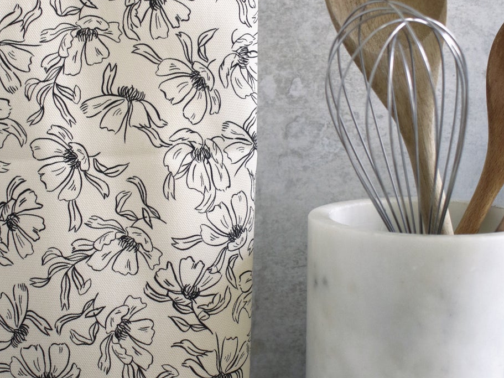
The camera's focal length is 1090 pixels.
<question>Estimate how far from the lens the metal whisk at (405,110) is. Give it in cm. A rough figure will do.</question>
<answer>~60 cm</answer>
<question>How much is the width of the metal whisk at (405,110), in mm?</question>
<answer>~73 mm</answer>
